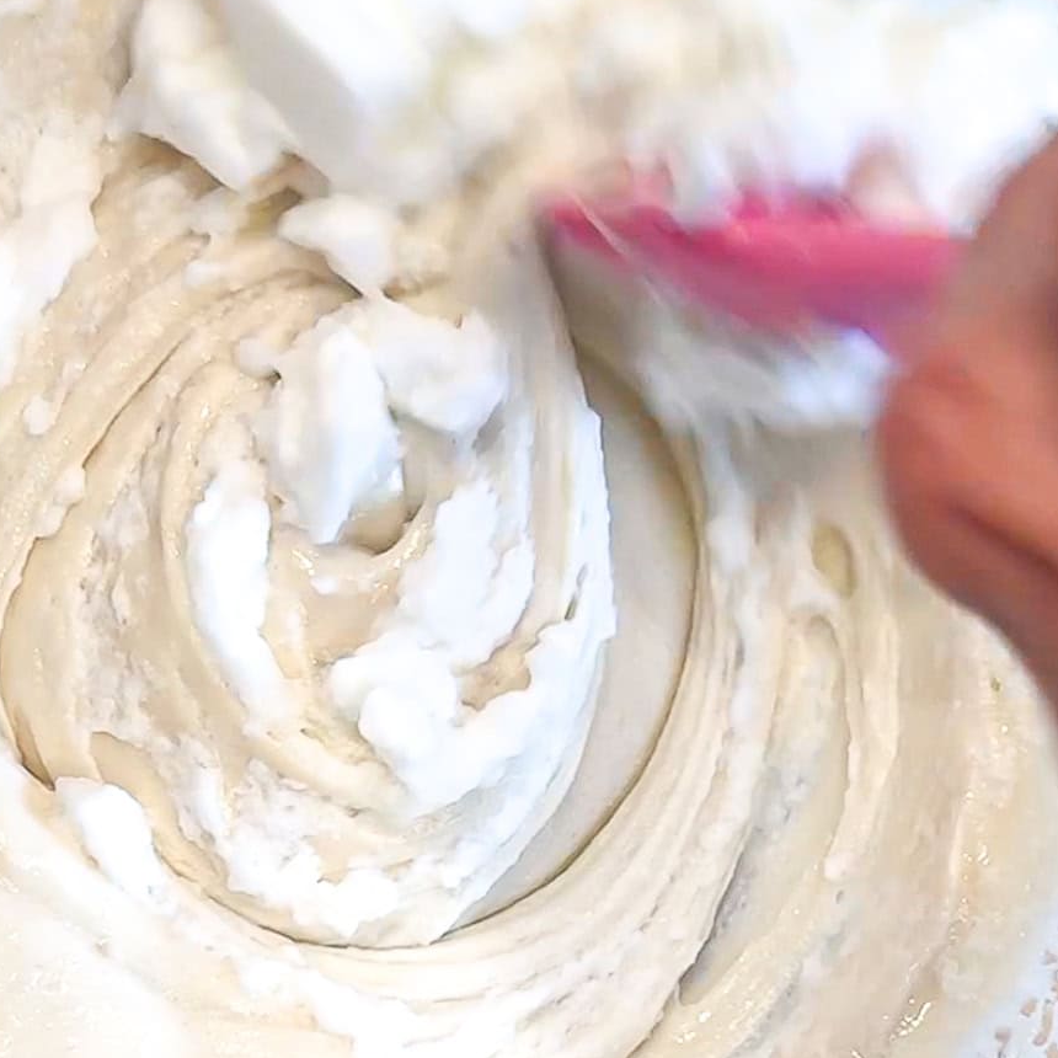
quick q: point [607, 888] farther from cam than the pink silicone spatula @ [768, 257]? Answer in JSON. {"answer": true}
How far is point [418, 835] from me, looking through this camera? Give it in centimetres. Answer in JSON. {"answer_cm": 35.7}
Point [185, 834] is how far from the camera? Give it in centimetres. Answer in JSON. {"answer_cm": 35.4}
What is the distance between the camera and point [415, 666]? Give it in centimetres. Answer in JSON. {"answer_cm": 35.0}
